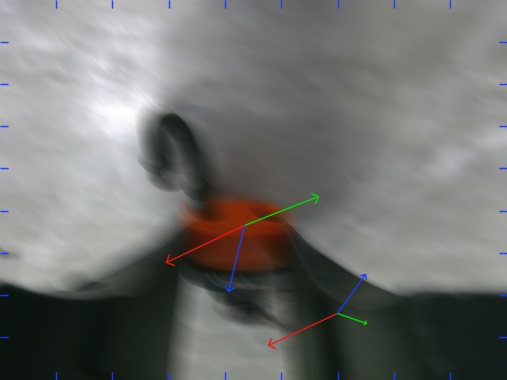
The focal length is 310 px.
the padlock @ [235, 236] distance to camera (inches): 5.0
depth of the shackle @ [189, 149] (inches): 4.4
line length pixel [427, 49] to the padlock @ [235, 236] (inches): 4.3
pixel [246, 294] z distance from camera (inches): 5.6
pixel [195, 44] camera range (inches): 4.8
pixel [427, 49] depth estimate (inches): 5.0
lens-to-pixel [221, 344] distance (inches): 8.7
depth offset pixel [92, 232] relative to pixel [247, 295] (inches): 0.9
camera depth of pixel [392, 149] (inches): 5.9
